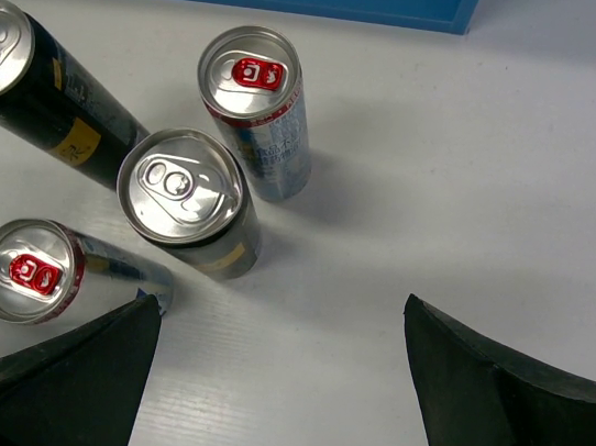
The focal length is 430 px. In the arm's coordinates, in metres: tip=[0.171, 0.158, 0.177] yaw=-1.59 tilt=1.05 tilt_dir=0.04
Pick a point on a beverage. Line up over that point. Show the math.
Beverage: pixel (184, 197)
Where the gripper would land: (314, 322)
Gap right in the image ≈ -0.046 m
Gap up in the image ≈ 0.049 m
Image right, in the arm's axes = (cos(yaw), sin(yaw)) = (cos(-1.59), sin(-1.59)) = (-0.019, -1.000)
Image up, in the arm's axes = (-sin(yaw), cos(yaw)) = (1.000, -0.019)
Move = gap right · image right + gap up · image up = -0.046 · (-0.019, -1.000) + 0.049 · (1.000, -0.019) = (0.050, 0.045) m
Goal = tip + move = (0.171, 0.158) + (0.050, 0.045) = (0.221, 0.203) m
Length of the move = √(0.050² + 0.045²) = 0.067 m
Lined up to begin with (within 0.02 m)? 0.067 ≥ 0.02, so no
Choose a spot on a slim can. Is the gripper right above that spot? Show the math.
Slim can: pixel (250, 77)
Where the gripper would land: (314, 322)
Gap right in the image ≈ -0.021 m
Gap up in the image ≈ 0.115 m
Image right, in the arm's axes = (cos(yaw), sin(yaw)) = (cos(-1.59), sin(-1.59)) = (-0.019, -1.000)
Image up, in the arm's axes = (-sin(yaw), cos(yaw)) = (1.000, -0.019)
Move = gap right · image right + gap up · image up = -0.021 · (-0.019, -1.000) + 0.115 · (1.000, -0.019) = (0.115, 0.019) m
Goal = tip + move = (0.171, 0.158) + (0.115, 0.019) = (0.286, 0.177) m
Length of the move = √(0.115² + 0.019²) = 0.117 m
Lined up (within 0.02 m)? 0.117 ≥ 0.02, so no
